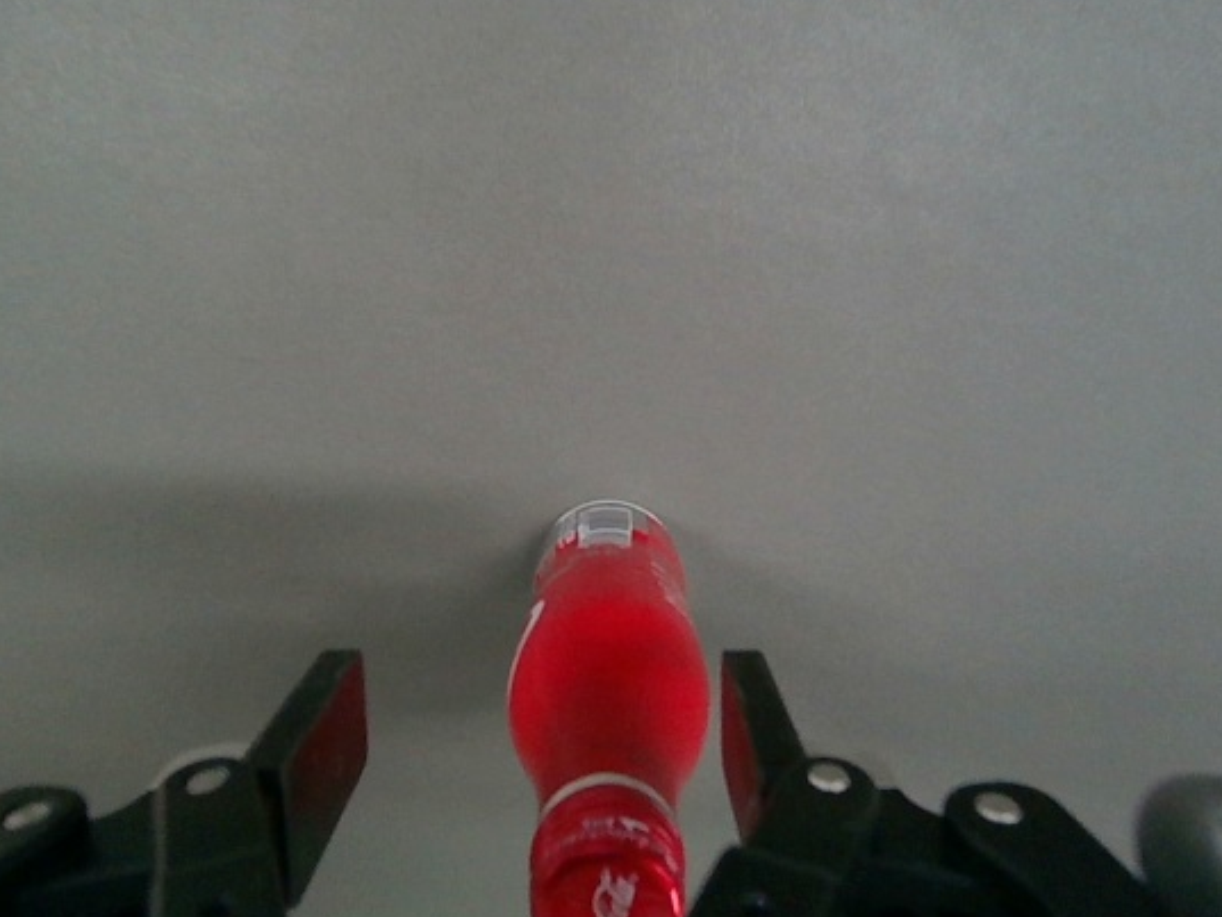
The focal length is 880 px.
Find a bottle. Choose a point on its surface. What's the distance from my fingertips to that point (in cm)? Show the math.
Where the fingertips would meet: pixel (531, 686), depth ≈ 15.5 cm
Bottle: pixel (608, 674), depth ≈ 20.2 cm
Forward = object depth - fingertip depth = 20.2 - 15.5 = 4.7 cm
Right of the fingertips ≈ 1.5 cm
Down from the fingertips ≈ 1.3 cm
Distance = √(forward² + right² + down²) = √(4.7² + 1.5² + 1.3²) = 5.1 cm
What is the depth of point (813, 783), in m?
0.100
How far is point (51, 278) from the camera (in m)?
0.321
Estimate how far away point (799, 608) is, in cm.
33.4
